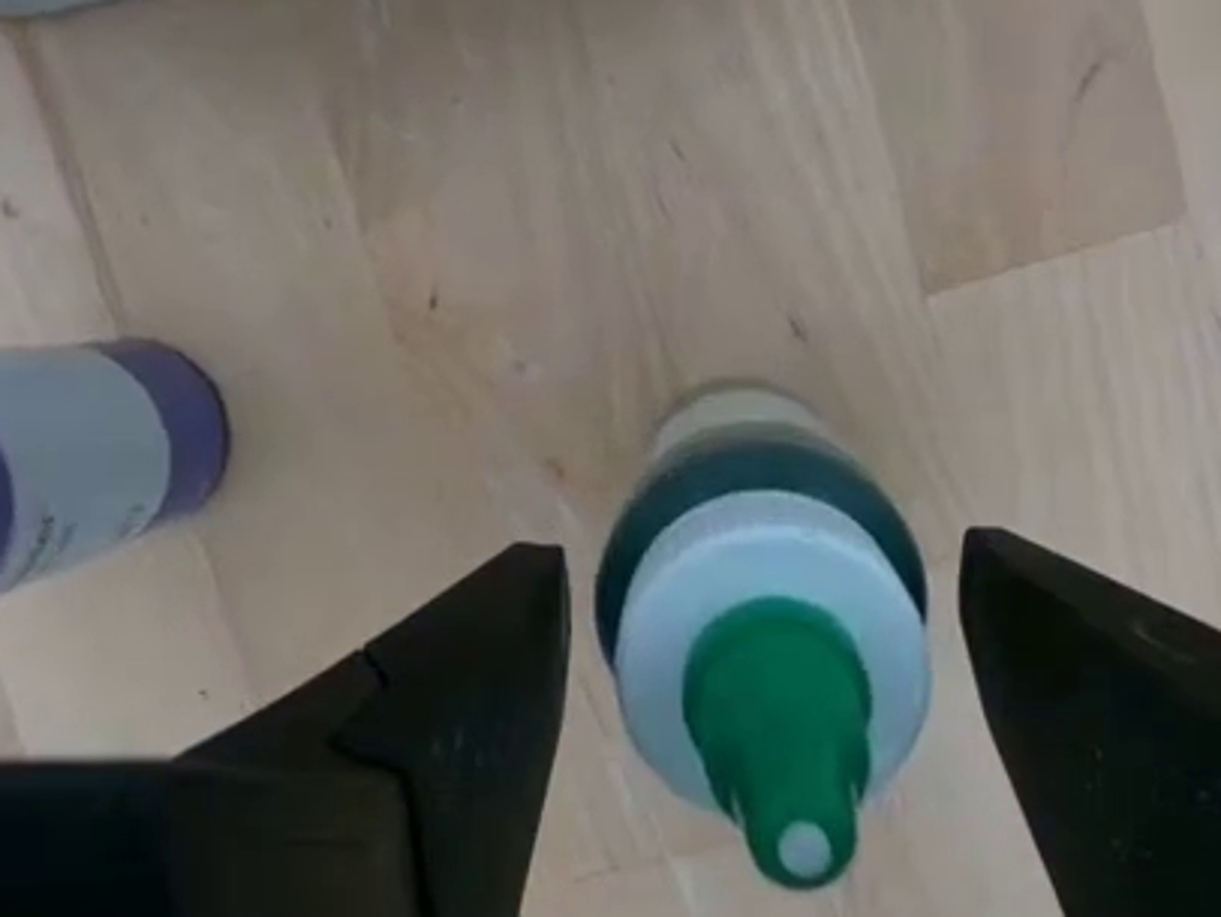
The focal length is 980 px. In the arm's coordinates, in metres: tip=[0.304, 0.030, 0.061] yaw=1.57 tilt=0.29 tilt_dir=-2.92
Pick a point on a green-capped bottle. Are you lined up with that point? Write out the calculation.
Green-capped bottle: at (768, 641)
Spot straight below the gripper: (769, 562)
Error right in the image ≈ -0.001 m
Error up in the image ≈ 0.004 m
Image right, in the arm's axes = (cos(yaw), sin(yaw)) = (cos(1.57), sin(1.57)) = (0.001, 1.000)
Image up, in the arm's axes = (-sin(yaw), cos(yaw)) = (-1.000, 0.001)
Move = error right * image right + error up * image up = -0.001 * (0.001, 1.000) + 0.004 * (-1.000, 0.001) = (-0.004, -0.001) m
New position = tip + move = (0.304, 0.030) + (-0.004, -0.001) = (0.300, 0.029) m
Distance to move = sqrt((-0.004)^2 + (-0.001)^2) = 0.004 m
Lined up (within 0.02 m)? 0.004 < 0.02, so yes
